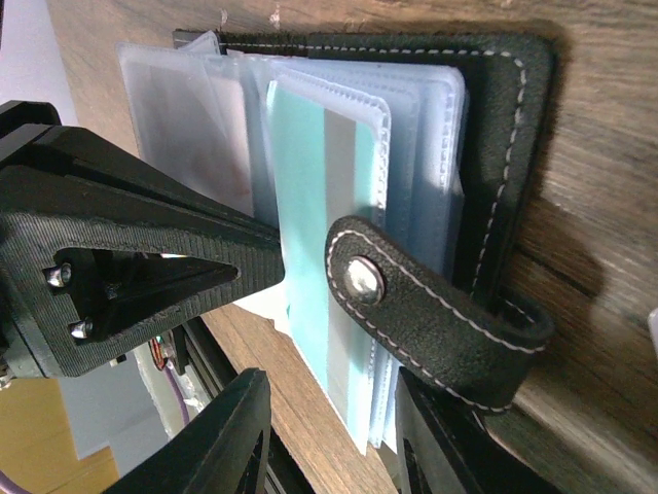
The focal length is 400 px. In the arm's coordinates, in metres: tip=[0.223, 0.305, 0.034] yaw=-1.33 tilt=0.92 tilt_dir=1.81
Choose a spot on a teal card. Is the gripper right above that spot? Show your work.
Teal card: pixel (303, 205)
Going straight down, the gripper lands at: (355, 379)
Offset right in the picture ≈ -0.025 m
Offset up in the picture ≈ 0.038 m
Picture right, in the arm's axes = (cos(yaw), sin(yaw)) = (cos(-1.33), sin(-1.33)) = (0.238, -0.971)
Picture up, in the arm's axes = (-sin(yaw), cos(yaw)) = (0.971, 0.238)
Move = offset right × picture right + offset up × picture up = -0.025 × (0.238, -0.971) + 0.038 × (0.971, 0.238) = (0.031, 0.033) m
Goal = tip + move = (0.223, 0.305) + (0.031, 0.033) = (0.254, 0.338) m
Length of the move = √(0.031² + 0.033²) = 0.045 m
Lined up (within 0.02 m)? 0.045 ≥ 0.02, so no
